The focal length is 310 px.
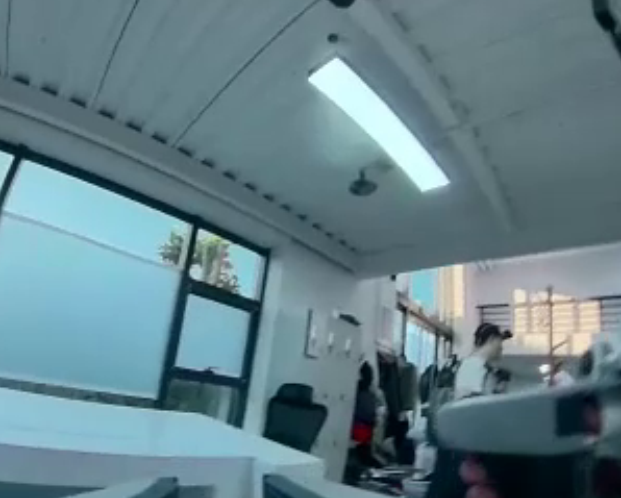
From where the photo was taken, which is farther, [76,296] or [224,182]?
[224,182]

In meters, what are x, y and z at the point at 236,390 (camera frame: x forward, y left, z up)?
(2.867, 0.692, -1.408)

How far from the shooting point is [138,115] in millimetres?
2230

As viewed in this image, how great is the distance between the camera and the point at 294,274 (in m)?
3.44

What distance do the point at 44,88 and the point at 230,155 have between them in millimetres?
1596

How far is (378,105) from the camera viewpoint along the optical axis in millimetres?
1707

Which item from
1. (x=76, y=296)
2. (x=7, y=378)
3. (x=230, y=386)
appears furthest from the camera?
(x=230, y=386)

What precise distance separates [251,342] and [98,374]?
157.1 centimetres

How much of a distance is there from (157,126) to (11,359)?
7.116ft

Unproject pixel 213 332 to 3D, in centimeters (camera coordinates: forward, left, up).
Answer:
(284.3, 90.8, -78.7)

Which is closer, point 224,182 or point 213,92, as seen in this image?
point 213,92

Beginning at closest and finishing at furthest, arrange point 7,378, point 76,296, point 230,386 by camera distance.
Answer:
point 7,378 → point 76,296 → point 230,386

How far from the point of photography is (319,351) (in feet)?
9.32

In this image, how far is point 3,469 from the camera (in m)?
0.11

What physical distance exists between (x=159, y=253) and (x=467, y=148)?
99.97 inches

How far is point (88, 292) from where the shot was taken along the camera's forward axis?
2.08 metres

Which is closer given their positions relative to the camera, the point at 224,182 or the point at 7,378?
the point at 7,378

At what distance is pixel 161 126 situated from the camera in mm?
2350

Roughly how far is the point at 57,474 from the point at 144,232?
9.200 feet

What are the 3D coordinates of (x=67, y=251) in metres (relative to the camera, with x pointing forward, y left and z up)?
(2.040, 1.889, 0.079)

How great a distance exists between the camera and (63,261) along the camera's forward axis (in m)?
1.99

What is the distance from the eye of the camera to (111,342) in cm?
210.1

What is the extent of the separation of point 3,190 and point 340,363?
338.2cm
